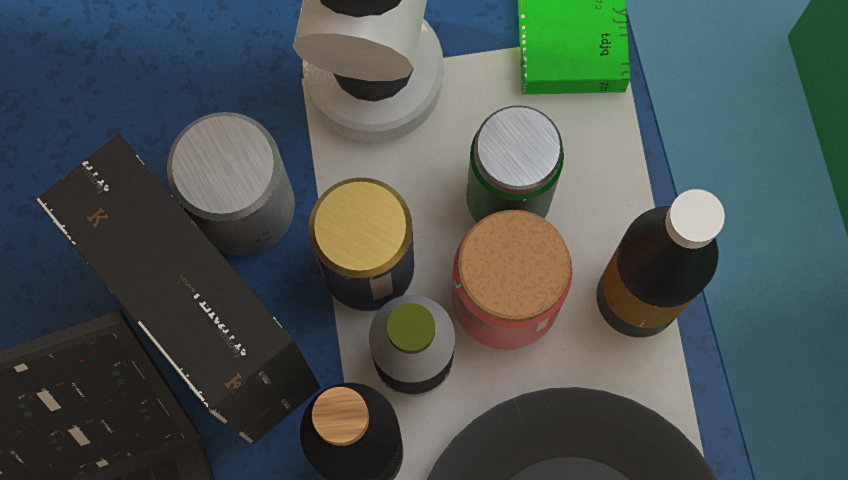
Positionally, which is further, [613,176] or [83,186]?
[613,176]

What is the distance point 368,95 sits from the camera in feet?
3.288

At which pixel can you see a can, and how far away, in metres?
[232,183], 0.922 metres

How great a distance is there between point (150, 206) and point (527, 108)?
252mm

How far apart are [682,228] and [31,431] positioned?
0.423 metres

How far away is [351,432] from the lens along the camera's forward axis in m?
0.764

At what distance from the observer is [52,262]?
40.29 inches

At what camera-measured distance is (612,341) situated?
100.8cm

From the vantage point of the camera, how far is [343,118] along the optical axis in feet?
3.316

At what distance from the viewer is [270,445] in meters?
0.992

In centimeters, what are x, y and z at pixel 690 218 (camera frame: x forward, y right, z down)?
(79.0, 14.8, -1.2)

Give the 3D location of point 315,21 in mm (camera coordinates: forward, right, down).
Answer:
(870, -66, -133)

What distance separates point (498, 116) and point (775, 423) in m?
0.928

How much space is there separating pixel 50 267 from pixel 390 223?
0.276 meters

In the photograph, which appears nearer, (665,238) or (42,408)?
(665,238)

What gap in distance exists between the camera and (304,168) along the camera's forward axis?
103.9 centimetres

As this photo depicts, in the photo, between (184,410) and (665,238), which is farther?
(184,410)

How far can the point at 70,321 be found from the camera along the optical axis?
1.013 meters
